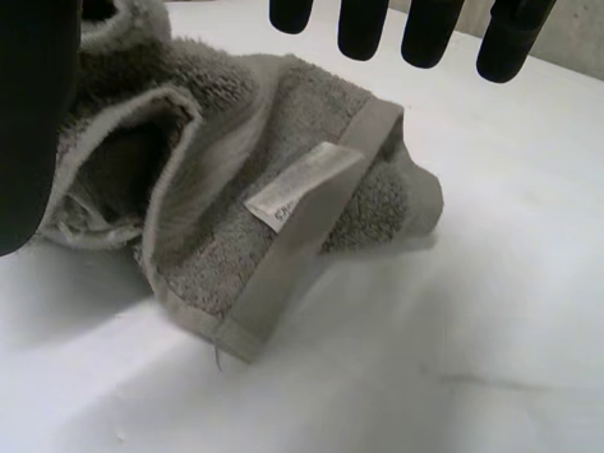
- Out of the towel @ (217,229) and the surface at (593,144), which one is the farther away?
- the surface at (593,144)
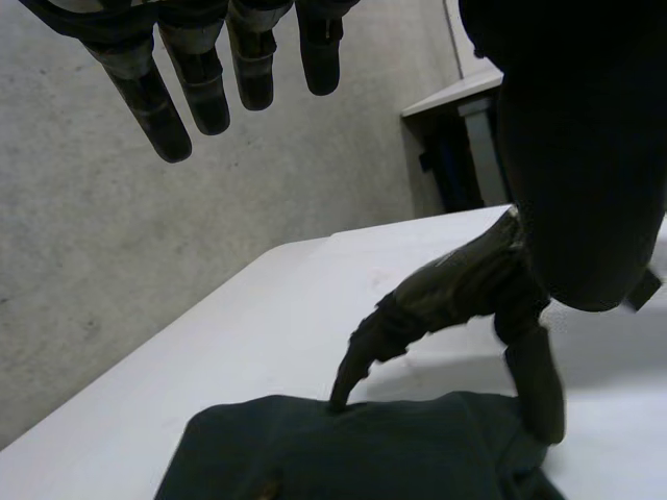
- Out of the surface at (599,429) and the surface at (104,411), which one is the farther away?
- the surface at (104,411)
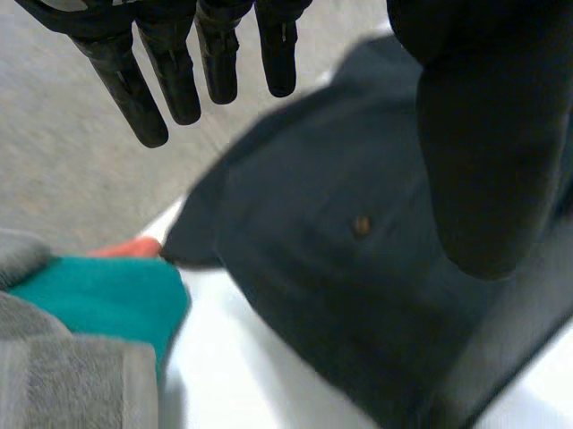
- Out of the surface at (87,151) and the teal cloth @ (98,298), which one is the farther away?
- the surface at (87,151)
